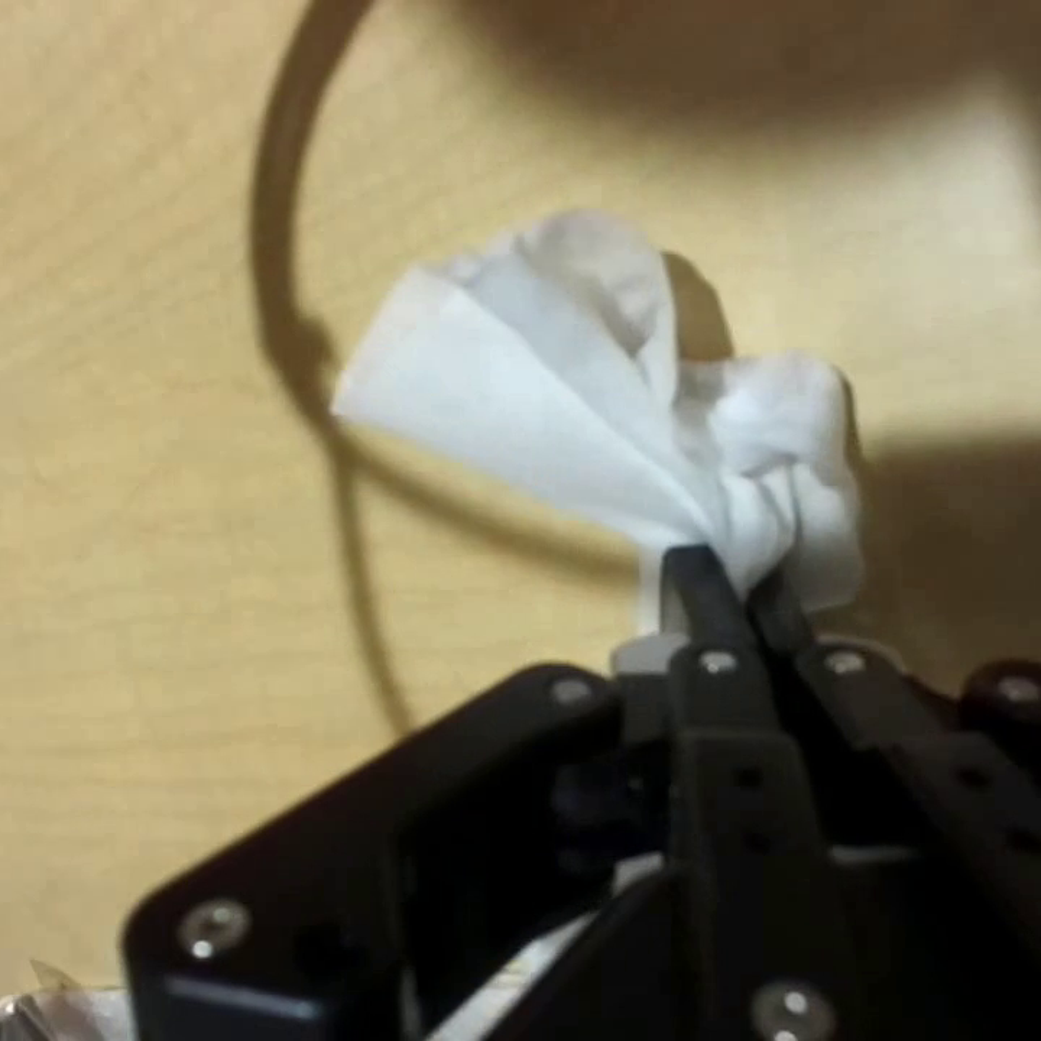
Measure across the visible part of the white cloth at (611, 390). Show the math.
Actual span: about 8.0 cm
Edge pixels: (401, 279), (859, 521)
Apparent span = sqrt((859 - 401)^2 + (521 - 279)^2) = 518 px
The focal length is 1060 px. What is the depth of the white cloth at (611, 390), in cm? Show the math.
Depth = focal length * actual span / apparent span = 1060 * 8.0 / 518 = 16.4 cm
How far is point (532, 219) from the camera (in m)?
0.179
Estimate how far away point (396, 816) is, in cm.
9.9
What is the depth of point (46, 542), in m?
0.255
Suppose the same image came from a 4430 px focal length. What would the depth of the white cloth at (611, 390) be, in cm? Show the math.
Depth = focal length * actual span / apparent span = 4430 * 8.0 / 518 = 68.4 cm
